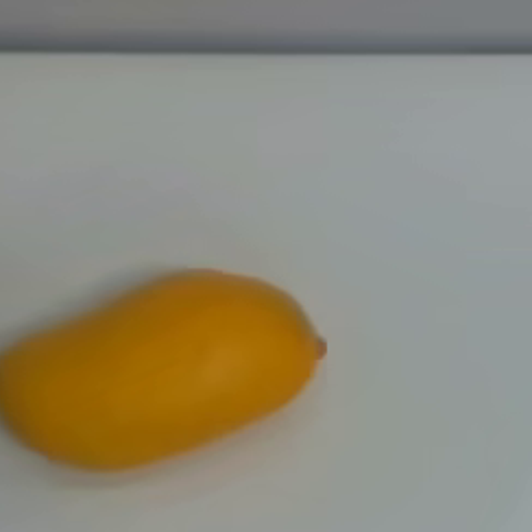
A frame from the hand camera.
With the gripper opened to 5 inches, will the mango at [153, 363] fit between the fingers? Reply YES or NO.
YES
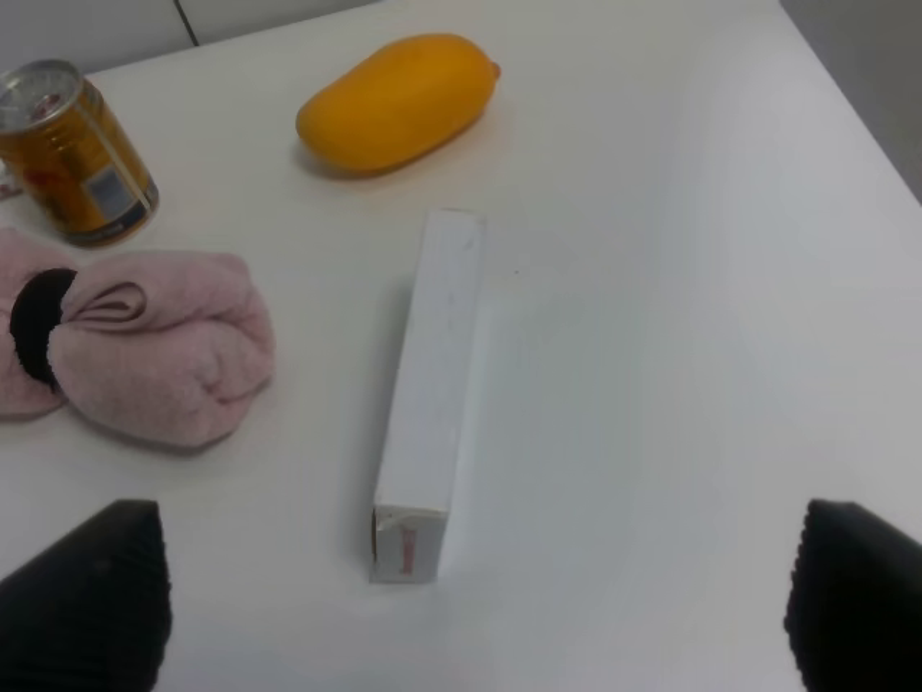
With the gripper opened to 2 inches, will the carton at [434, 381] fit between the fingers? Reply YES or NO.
YES
